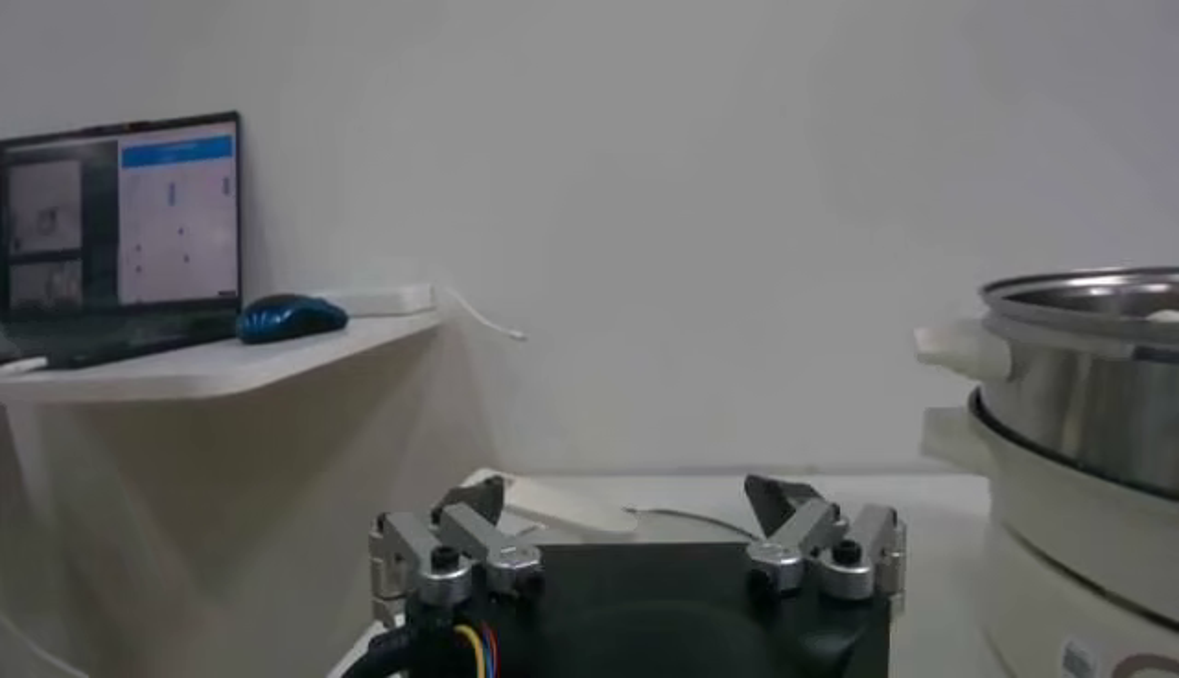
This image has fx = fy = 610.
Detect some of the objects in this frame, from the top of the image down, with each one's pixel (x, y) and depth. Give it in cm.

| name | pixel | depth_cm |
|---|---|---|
| black laptop | [116, 242] | 78.4 |
| white plastic object | [415, 299] | 66.8 |
| blue computer mouse | [273, 317] | 51.2 |
| white plastic object | [968, 349] | 33.0 |
| white electric steamer pot | [1071, 420] | 27.5 |
| white plastic object | [949, 435] | 36.7 |
| white plastic object | [586, 516] | 45.5 |
| white plastic object | [1041, 621] | 29.8 |

